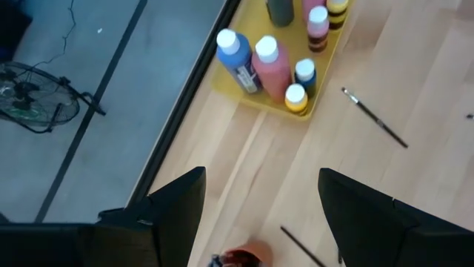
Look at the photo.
Question: Suppose a calibration error shifted a marker from the thin dark paintbrush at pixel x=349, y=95 to the small pink bottle at pixel x=270, y=58. In which direction is the shift, left or right?
(A) right
(B) left
Answer: B

Question: Suppose the picture is rotated 270 degrees clockwise. Is the thin dark paintbrush then in the top or bottom half?
(A) top
(B) bottom
Answer: A

